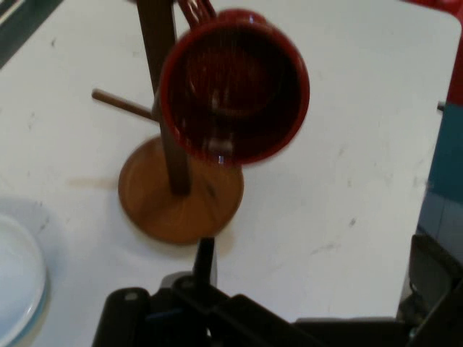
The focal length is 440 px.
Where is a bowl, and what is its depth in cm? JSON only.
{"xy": [18, 278], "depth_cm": 46.9}
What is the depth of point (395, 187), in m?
0.539
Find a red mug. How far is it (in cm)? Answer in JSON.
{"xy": [233, 87], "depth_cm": 35.7}
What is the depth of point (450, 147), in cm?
103.3
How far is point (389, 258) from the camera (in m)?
0.492
